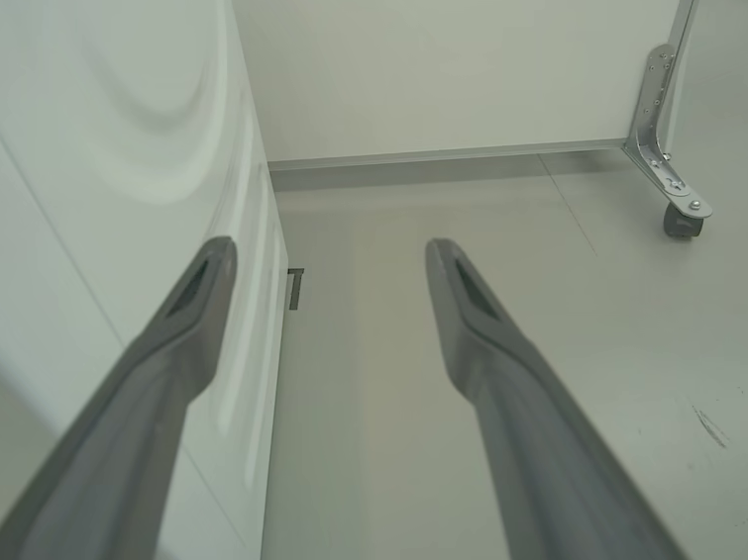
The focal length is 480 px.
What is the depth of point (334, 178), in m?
0.970
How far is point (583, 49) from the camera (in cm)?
70.6
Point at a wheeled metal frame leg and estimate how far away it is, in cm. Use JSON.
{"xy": [684, 219], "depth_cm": 67.8}
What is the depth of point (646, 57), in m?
0.711
